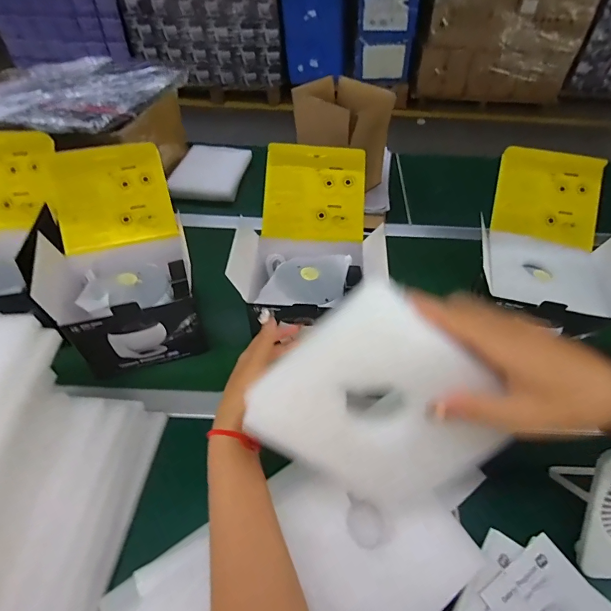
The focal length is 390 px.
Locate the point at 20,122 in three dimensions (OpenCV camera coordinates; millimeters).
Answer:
(-523, -336, 771)

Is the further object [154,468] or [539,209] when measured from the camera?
[539,209]

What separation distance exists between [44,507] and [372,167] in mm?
850

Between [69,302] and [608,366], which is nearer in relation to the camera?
[608,366]

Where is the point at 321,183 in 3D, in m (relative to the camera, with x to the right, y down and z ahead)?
(0.028, -0.204, 0.669)

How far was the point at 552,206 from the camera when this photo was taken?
0.657m

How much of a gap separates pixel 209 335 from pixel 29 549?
40.4cm

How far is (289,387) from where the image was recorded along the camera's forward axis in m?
0.290

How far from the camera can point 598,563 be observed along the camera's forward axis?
425 mm

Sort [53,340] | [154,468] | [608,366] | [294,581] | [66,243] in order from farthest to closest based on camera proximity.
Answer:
[66,243], [154,468], [53,340], [294,581], [608,366]

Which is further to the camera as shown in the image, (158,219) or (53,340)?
(158,219)

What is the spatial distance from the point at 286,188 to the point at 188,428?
1.338 ft

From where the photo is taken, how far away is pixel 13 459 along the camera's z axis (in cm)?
39.1

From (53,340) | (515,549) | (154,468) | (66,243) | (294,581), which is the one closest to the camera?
(294,581)

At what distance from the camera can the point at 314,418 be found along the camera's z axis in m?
0.293

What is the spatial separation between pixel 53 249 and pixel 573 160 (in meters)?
0.833

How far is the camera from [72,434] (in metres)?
0.454

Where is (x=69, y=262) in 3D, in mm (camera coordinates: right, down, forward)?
(-354, -64, 621)

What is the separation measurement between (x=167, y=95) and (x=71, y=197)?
45.3cm

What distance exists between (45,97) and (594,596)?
1228 mm

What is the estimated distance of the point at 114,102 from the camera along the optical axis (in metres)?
0.855

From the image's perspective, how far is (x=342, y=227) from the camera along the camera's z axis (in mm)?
653

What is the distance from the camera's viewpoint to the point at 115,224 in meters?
0.645
